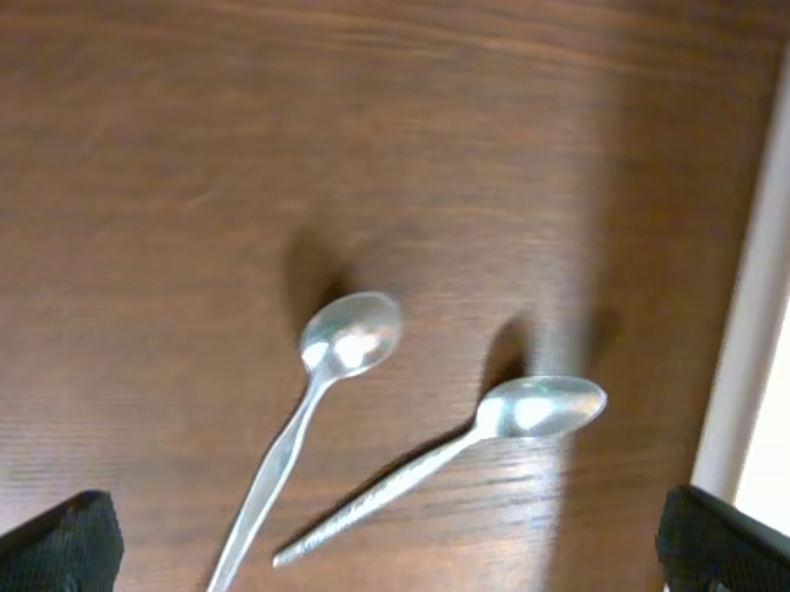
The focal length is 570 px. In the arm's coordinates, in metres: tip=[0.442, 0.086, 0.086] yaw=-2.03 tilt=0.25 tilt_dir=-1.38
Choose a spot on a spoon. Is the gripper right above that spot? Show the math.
Spoon: at (350, 336)
Where the gripper would land: (336, 349)
Error right in the picture ≈ 0.004 m
Error up in the picture ≈ 0.004 m
Picture right, in the arm's axes = (cos(yaw), sin(yaw)) = (cos(-2.03), sin(-2.03)) = (-0.443, -0.896)
Picture up, in the arm's axes = (-sin(yaw), cos(yaw)) = (0.896, -0.443)
Move = error right × picture right + error up × picture up = 0.004 × (-0.443, -0.896) + 0.004 × (0.896, -0.443) = (0.002, -0.005) m
Goal = tip + move = (0.442, 0.086) + (0.002, -0.005) = (0.444, 0.081) m
Distance to move = √(0.002² + (-0.005)²) = 0.005 m
Lined up (within 0.02 m)? 0.005 < 0.02, so yes
